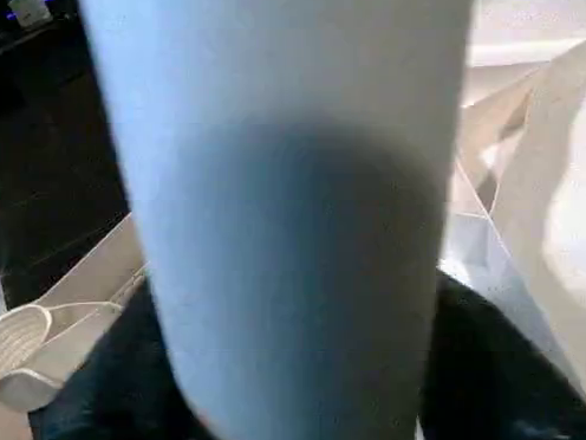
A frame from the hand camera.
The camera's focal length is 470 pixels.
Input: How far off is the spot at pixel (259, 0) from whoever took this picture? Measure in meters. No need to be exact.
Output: 0.04 m
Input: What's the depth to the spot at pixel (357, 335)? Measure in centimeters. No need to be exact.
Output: 6 cm
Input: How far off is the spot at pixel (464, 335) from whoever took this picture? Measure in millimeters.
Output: 78 mm
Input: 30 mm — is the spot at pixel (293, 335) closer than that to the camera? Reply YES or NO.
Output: NO
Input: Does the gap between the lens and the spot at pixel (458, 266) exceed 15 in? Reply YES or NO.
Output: NO
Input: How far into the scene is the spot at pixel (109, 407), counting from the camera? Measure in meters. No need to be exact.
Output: 0.06 m
